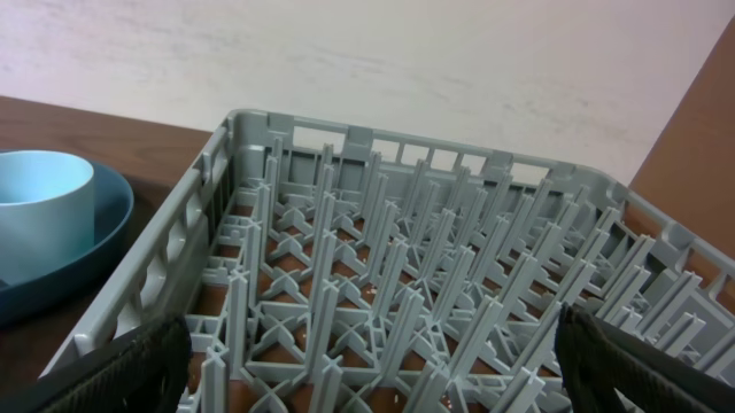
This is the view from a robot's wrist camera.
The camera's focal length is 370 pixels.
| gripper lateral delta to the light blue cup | 9.7 in to the left |
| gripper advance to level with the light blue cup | 7.6 in |
